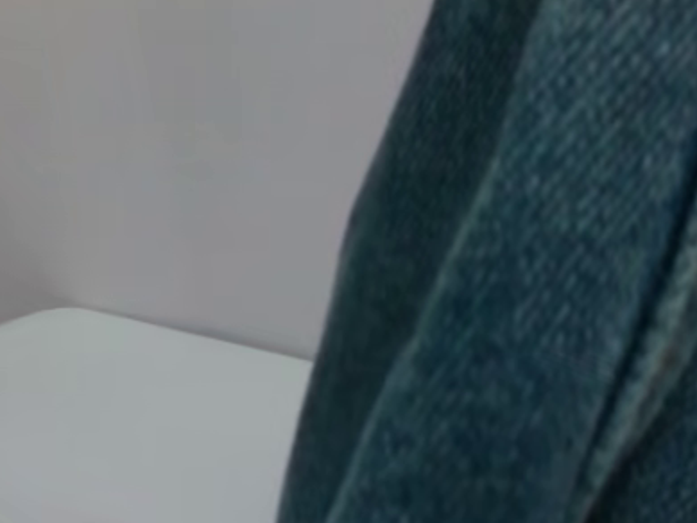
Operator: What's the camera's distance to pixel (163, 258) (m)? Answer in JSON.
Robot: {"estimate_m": 0.657}
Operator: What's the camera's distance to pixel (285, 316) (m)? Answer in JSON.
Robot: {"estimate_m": 0.620}
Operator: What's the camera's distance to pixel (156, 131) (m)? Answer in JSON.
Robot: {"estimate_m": 0.615}
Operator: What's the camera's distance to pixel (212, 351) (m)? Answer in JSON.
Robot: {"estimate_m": 0.627}
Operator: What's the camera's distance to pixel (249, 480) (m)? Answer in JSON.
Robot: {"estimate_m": 0.471}
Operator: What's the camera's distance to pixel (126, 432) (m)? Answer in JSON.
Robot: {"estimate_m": 0.531}
